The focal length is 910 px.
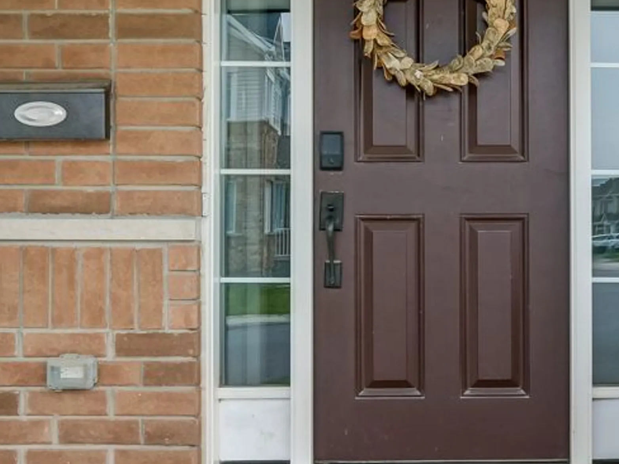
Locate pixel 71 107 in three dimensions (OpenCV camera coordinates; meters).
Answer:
(-0.72, -0.39, 3.02)

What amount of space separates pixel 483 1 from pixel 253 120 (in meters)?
0.87

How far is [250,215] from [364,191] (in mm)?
395

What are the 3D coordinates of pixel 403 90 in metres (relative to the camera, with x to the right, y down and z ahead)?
(0.32, -0.47, 3.03)

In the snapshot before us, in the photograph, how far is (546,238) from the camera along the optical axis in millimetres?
2951

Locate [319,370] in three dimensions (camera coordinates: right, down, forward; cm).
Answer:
(4, 46, 305)

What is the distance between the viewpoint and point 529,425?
2939 mm

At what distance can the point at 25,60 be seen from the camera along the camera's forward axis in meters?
3.10

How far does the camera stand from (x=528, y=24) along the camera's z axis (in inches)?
117

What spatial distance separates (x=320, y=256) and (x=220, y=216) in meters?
0.36

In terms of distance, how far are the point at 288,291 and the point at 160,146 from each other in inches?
24.3

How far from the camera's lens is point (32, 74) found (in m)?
3.09

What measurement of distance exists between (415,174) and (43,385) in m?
1.35

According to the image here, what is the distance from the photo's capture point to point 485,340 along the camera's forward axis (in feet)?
9.77

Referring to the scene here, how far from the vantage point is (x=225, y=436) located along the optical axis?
310 centimetres

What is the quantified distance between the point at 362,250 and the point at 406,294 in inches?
8.2

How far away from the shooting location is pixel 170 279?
9.76ft

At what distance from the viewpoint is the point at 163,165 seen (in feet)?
9.88
